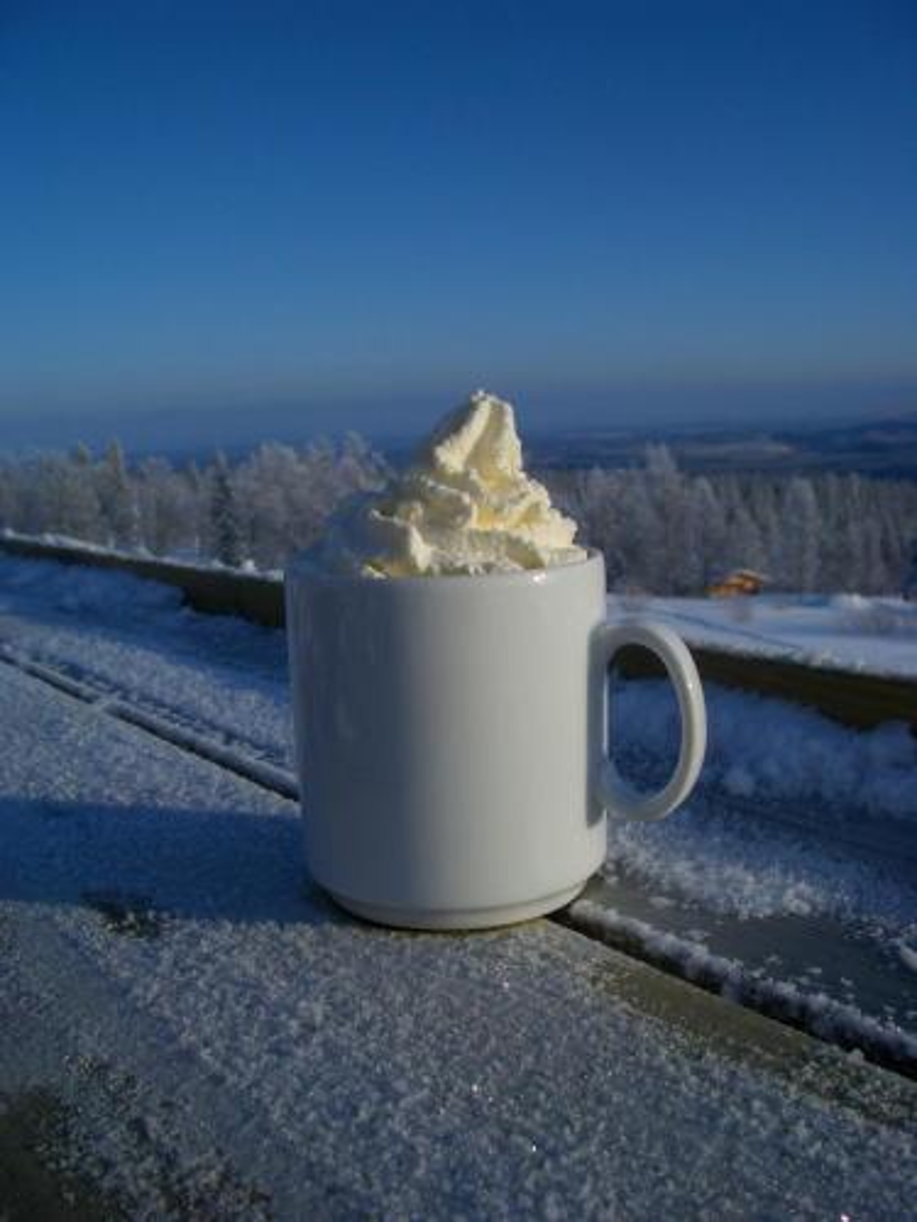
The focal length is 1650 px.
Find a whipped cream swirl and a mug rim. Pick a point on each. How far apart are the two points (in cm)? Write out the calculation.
Whipped cream swirl: at (456, 509), depth ≈ 42.5 cm
Mug rim: at (441, 578), depth ≈ 40.7 cm
Difference across the image ≈ 1.8 cm
Depth difference = 42.5 - 40.7 = 1.8 cm
Total distance = sqrt(difference across the image^2 + depth difference^2) = sqrt(1.8^2 + 1.8^2) = 2.5 cm
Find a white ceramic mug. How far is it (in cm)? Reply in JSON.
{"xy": [463, 741], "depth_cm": 41.0}
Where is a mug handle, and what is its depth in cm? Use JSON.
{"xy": [688, 707], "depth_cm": 42.0}
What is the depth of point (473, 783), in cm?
41.2
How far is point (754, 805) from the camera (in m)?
0.51
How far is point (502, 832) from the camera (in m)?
0.41
